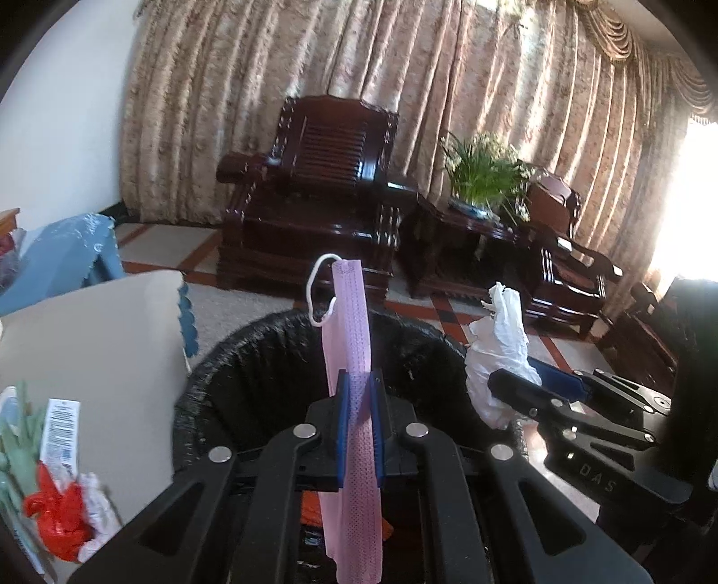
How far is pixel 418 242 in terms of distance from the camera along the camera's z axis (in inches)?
58.09

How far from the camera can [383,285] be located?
1.181 meters

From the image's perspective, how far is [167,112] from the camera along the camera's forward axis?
123.9 centimetres

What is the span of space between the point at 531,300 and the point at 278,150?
5.452 ft

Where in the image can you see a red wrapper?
(58,516)

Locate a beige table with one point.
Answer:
[89, 350]

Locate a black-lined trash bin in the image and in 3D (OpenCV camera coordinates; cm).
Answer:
(251, 350), at (-11.5, 4.8, 27.6)

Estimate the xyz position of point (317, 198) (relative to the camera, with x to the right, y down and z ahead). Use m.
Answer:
(-0.243, -0.614, 1.487)

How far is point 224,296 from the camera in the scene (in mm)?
1147

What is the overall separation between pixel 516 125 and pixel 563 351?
5.237 feet

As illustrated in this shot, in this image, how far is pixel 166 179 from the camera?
152.1cm

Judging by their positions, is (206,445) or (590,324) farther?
(590,324)

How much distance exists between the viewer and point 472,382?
0.155 m

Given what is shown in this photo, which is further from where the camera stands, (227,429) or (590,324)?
(590,324)

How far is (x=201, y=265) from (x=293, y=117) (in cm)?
99.9

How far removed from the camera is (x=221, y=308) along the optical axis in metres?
1.079

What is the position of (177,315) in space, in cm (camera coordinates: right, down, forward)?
(-27.7, 1.5, 35.4)

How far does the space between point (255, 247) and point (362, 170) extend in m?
0.795

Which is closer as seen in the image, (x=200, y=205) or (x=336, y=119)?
(x=336, y=119)

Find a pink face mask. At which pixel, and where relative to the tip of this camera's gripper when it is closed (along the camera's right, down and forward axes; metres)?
(354, 341), offset (-0.002, -0.018, -0.003)

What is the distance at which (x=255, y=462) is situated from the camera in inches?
2.66
